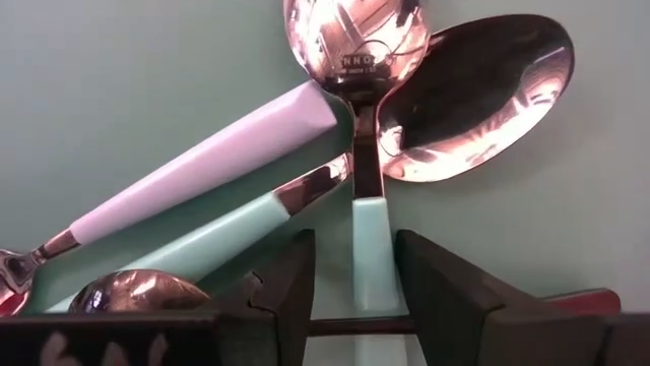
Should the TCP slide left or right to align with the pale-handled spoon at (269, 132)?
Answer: left
